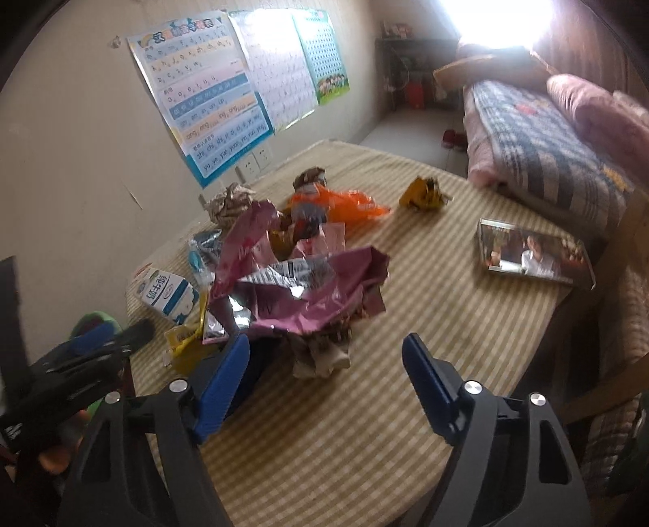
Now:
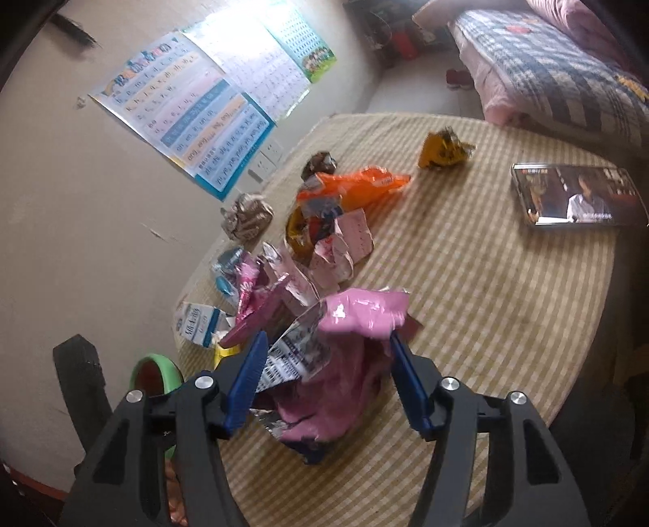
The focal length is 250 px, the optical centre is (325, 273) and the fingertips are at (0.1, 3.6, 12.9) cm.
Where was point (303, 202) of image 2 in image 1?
[295, 203]
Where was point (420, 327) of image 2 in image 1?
[374, 330]
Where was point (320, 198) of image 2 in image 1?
[311, 204]
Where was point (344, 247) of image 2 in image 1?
[325, 249]
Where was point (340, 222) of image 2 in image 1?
[323, 228]
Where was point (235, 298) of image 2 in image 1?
[203, 275]
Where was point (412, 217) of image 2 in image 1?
[384, 242]
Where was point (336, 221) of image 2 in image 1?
[320, 227]
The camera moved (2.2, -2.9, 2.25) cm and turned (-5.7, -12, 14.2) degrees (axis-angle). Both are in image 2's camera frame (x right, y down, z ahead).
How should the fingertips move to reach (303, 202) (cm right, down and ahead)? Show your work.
In image 1: (295, 203)
Lens distortion: small
Without the rotation = (295, 203) rotated by (5.7, 12, -14.2) degrees = (327, 180)
Disparity in x = 327 − 303 = 24 px
Pixels from centre = 327 − 325 = 2 px
Depth = (focal length × move right − pixels from centre × move ahead) / disparity = (250 × 2.2 − 2 × 2.25) / 24 = (550 − 4.5) / 24 = 545.5 / 24 = 22.7 cm
Right of the camera ≈ -2.1 cm
Down from the camera ≈ -6.7 cm
From the fingertips = (right, down, depth) − fingertips = (-2.1, -6.7, 22.7) − (0.1, 3.6, 12.9) = (-2.2, -10.3, 9.8) cm
Between the fingers? no
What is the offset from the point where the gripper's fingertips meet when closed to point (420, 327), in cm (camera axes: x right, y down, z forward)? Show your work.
In image 1: (374, 330)
Lens distortion: small
Without the rotation = (374, 330) rotated by (5.7, 12, -14.2) degrees = (440, 286)
Disparity in y = 286 − 327 = -41 px
Pixels from centre = 286 − 273 = 13 px
Depth = (focal length × move down − pixels from centre × move ahead) / disparity = (250 × (-2.9) − 13 × 2.25) / (-41) = (-725 − 29.25) / (-41) = -754.25 / (-41) = 18.4 cm
Right of the camera ≈ 7.6 cm
Down from the camera ≈ 4.3 cm
From the fingertips = (right, down, depth) − fingertips = (7.6, 4.3, 18.4) − (0.1, 3.6, 12.9) = (7.5, 0.7, 5.5) cm
Between the fingers? no
